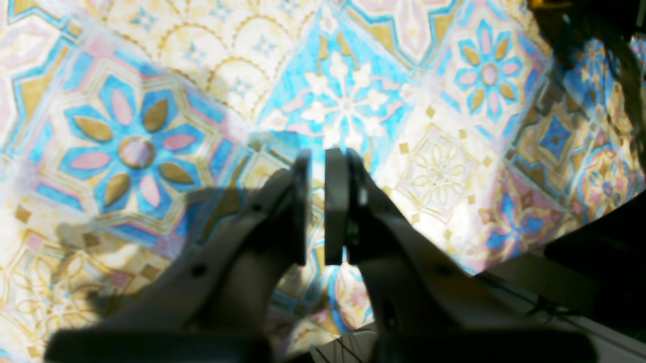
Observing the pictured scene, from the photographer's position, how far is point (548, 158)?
0.764ft

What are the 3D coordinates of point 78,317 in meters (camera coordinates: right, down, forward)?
(-0.137, 0.073, 0.148)

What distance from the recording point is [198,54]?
0.496 feet

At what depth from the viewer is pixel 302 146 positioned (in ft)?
0.562

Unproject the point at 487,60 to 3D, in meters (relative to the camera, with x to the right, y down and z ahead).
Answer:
(0.121, -0.094, 0.207)

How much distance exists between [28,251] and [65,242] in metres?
0.018

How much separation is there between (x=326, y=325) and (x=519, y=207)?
184 millimetres

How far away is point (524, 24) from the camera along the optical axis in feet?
0.700

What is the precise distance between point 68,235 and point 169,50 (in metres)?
0.112

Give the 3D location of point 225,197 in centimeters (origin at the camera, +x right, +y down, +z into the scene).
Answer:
(-6.0, 0.8, 16.1)

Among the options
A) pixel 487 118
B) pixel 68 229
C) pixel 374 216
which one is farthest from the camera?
pixel 487 118

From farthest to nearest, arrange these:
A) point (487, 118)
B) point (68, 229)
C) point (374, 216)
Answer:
point (487, 118) > point (68, 229) > point (374, 216)

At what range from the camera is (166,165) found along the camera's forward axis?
151 mm

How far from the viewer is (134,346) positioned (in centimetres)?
3.8

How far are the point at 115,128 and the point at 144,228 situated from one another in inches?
2.18

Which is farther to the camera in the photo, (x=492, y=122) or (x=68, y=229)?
(x=492, y=122)

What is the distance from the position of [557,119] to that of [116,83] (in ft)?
1.048

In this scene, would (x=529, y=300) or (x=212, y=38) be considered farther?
(x=529, y=300)

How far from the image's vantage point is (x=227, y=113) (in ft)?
0.517

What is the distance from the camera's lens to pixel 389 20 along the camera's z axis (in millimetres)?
183

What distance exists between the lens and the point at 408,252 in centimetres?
6.9

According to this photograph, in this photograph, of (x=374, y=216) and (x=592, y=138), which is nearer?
(x=374, y=216)

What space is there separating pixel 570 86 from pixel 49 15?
361 millimetres
